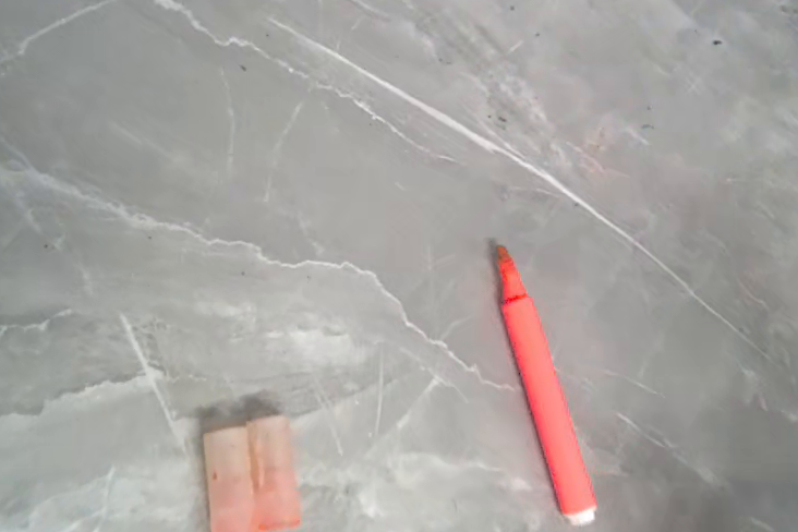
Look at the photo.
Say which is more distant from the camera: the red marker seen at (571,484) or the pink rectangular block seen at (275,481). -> The red marker
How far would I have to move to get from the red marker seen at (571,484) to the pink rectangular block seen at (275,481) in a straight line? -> Roughly 137 mm
